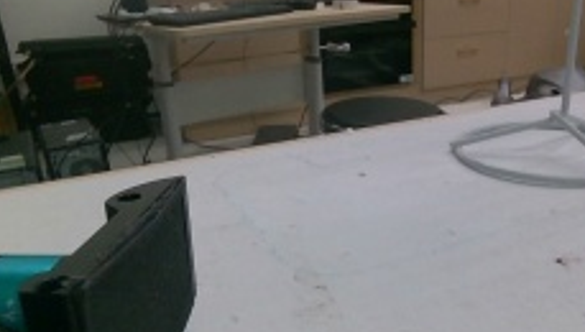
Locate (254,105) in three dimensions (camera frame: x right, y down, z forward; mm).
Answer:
(-133, -219, 2064)

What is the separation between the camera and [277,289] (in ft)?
0.841

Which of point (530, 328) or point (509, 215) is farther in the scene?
point (509, 215)

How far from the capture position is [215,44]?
103.13 inches

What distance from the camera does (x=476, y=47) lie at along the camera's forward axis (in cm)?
287.1

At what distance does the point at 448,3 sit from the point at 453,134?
251.1 cm

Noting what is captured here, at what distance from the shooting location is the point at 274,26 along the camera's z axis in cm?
149.5

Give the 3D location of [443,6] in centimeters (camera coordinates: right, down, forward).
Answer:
(76.3, -80.5, 275.6)

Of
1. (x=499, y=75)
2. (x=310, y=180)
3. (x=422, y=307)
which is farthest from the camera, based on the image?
(x=499, y=75)

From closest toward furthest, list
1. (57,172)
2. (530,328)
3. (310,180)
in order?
(530,328)
(310,180)
(57,172)

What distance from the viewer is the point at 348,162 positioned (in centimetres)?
41.4

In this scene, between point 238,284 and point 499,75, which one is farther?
point 499,75

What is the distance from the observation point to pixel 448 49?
282.8 centimetres

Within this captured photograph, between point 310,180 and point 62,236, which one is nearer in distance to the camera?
point 62,236

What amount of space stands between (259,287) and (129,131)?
257.5 centimetres

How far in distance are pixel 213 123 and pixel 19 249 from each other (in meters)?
2.422

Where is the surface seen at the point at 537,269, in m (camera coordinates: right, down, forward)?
(0.117, 0.049, 0.253)

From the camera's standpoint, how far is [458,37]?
282.4 cm

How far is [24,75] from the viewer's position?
2574mm

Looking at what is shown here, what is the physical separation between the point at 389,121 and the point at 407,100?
0.616 feet

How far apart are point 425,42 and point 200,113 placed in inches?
53.77

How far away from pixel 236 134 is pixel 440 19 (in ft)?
3.862

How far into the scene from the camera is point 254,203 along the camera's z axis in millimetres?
355
